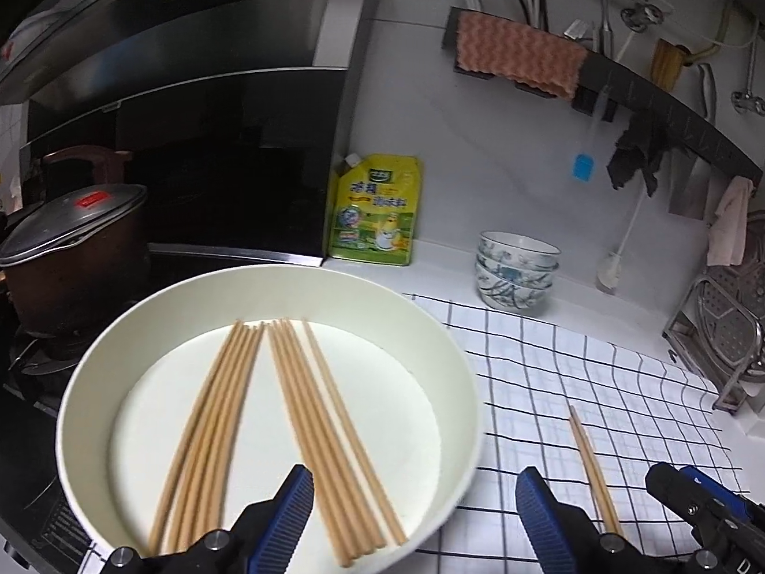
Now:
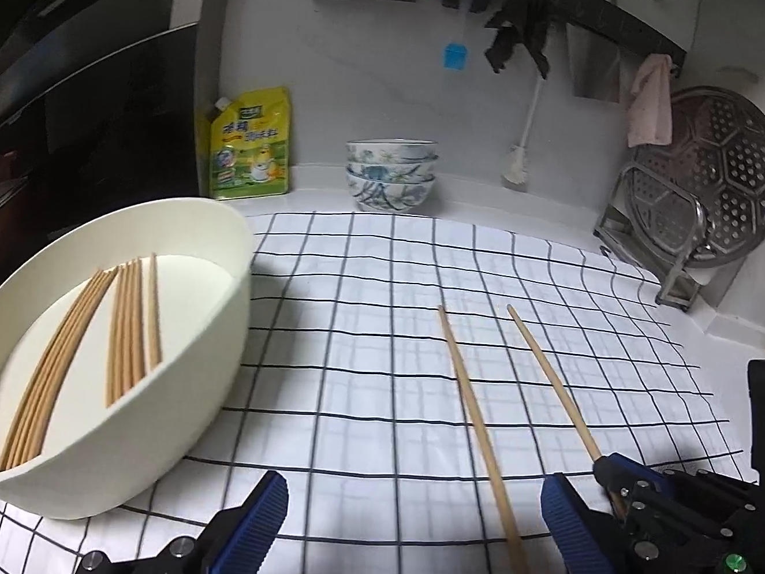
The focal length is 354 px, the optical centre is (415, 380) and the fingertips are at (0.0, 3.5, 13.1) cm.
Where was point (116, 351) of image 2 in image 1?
[303, 425]
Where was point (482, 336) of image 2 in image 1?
[601, 446]
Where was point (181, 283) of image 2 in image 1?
[349, 363]
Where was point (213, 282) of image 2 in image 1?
[384, 369]
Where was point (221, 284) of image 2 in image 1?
[397, 375]
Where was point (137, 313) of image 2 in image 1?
[313, 387]
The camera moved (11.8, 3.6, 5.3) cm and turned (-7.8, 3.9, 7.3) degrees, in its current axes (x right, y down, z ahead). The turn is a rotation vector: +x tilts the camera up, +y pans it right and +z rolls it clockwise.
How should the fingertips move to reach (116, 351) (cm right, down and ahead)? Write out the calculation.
In image 1: (303, 425)
Lens distortion: too large to triangulate
Estimated depth ~ 17.9 cm
Right of the camera ~ -20.7 cm
Down from the camera ~ -2.0 cm
From the fingertips = (right, down, depth) - fingertips = (-20.7, -2.0, 17.9) - (0.0, 3.5, 13.1) = (-20.7, -5.5, 4.8) cm
Would the fingertips close on that exact spot? no
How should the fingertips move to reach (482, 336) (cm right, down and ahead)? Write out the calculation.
In image 1: (601, 446)
Lens distortion: too large to triangulate
Estimated depth ~ 29.1 cm
Right of the camera = (x - centre x) * depth / focal length = (482 - 415) * 29.1 / 354 = 5.5 cm
Down from the camera = (y - centre y) * depth / focal length = (336 - 380) * 29.1 / 354 = -3.6 cm
From the fingertips = (right, down, depth) - fingertips = (5.5, -3.6, 29.1) - (0.0, 3.5, 13.1) = (5.5, -7.1, 16.0) cm
Would the fingertips close on that exact spot? no
